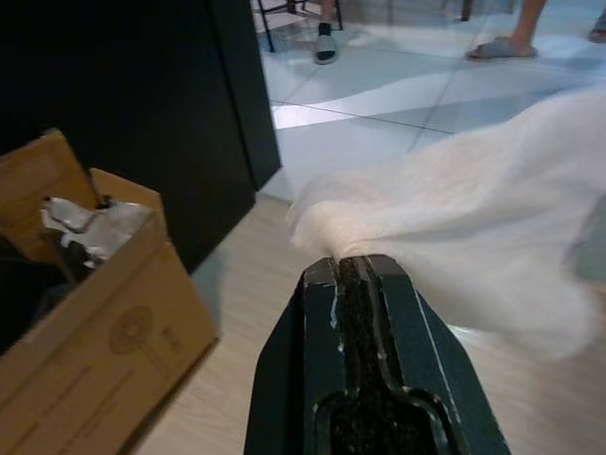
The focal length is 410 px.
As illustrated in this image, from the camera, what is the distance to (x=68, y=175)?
68.5 centimetres

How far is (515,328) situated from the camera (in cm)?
11.5

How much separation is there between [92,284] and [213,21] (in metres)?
0.611

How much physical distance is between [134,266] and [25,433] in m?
0.261

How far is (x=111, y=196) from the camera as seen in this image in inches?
28.00

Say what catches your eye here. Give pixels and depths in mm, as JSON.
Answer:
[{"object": "white tissue", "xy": [464, 225], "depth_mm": 118}]

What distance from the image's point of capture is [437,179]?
0.127 meters

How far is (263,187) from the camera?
1.280m

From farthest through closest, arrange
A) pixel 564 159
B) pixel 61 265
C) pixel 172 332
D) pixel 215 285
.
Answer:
pixel 215 285
pixel 172 332
pixel 61 265
pixel 564 159

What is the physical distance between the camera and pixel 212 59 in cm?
90.7

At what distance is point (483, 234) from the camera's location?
121 mm

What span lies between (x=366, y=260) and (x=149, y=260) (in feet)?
2.082

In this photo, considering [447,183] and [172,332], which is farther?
[172,332]

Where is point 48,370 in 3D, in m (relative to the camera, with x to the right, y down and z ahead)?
(-0.346, 0.194, 0.558)

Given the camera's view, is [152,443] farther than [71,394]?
Yes

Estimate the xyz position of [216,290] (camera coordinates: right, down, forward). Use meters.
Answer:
(-0.215, 0.157, 1.025)

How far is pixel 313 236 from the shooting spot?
117mm
